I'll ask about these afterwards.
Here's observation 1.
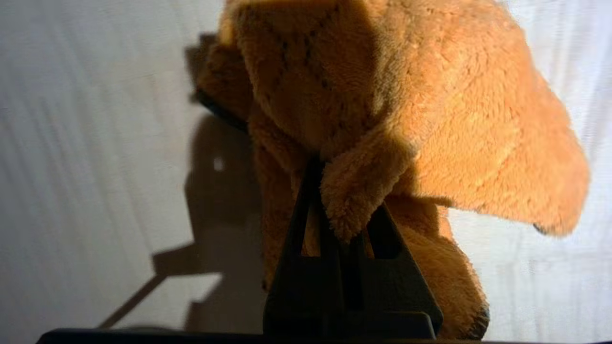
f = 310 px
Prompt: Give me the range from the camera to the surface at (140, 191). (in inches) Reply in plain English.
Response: I'd estimate 6.1 inches.

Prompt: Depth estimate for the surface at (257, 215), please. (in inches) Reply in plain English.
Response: 6.4 inches from the camera.

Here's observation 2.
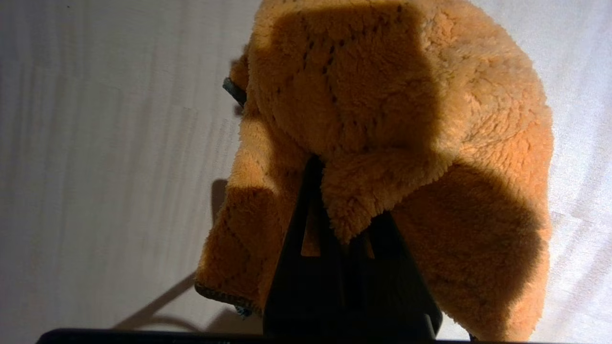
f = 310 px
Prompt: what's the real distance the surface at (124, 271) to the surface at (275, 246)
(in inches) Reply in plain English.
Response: About 4.2 inches apart.

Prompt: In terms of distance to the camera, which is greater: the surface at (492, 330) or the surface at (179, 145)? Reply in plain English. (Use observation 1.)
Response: the surface at (492, 330)

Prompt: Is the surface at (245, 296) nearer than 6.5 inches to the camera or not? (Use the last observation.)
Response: yes

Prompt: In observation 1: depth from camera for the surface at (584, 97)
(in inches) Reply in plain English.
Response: Somewhere near 5.8 inches.

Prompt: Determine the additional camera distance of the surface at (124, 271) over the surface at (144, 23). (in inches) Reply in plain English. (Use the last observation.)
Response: Just about 1.5 inches.

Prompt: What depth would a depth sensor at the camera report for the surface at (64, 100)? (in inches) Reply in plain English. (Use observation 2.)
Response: 6.1 inches.

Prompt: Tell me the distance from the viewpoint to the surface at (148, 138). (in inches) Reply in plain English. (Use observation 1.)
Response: Approximately 5.8 inches.

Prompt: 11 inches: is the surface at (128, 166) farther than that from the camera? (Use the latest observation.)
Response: no

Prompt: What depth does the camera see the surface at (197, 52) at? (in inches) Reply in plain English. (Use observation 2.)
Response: It's roughly 5.4 inches from the lens.

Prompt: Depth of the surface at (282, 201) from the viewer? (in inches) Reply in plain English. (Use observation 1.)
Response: The surface at (282, 201) sits about 5.1 inches away.

